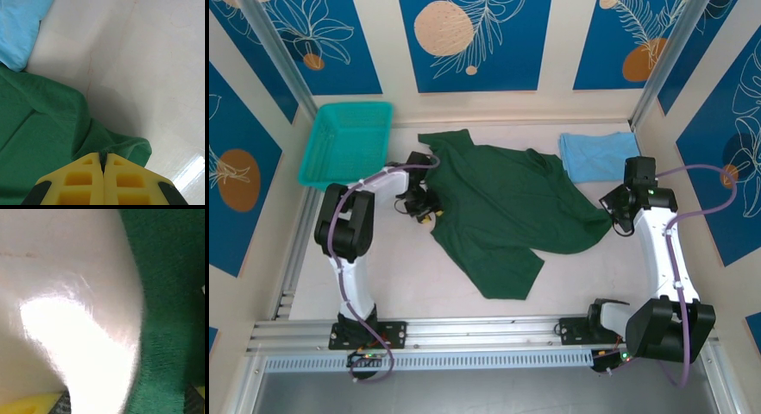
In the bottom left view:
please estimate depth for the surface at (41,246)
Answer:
6.9 cm
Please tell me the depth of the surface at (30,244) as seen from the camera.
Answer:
6.8 cm
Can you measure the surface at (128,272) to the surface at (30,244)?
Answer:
2.0 cm
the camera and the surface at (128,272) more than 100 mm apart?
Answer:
No
